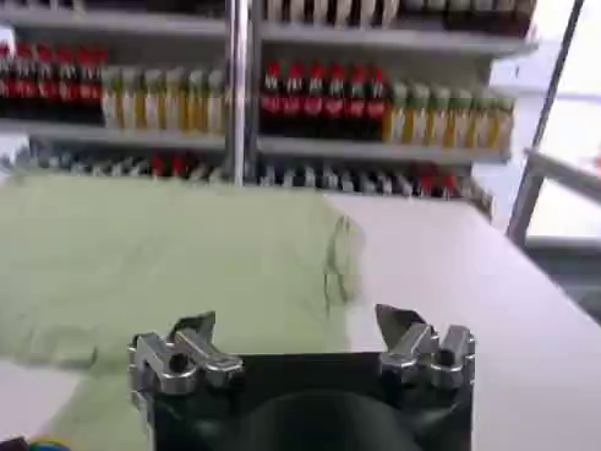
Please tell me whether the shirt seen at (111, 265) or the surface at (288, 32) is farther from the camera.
The surface at (288, 32)

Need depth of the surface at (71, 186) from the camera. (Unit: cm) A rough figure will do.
55 centimeters

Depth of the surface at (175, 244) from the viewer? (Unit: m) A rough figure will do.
0.44 meters

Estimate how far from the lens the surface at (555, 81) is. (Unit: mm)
1279 millimeters

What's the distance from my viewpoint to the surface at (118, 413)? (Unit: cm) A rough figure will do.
25 centimeters

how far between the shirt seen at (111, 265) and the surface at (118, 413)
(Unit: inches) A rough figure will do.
7 inches

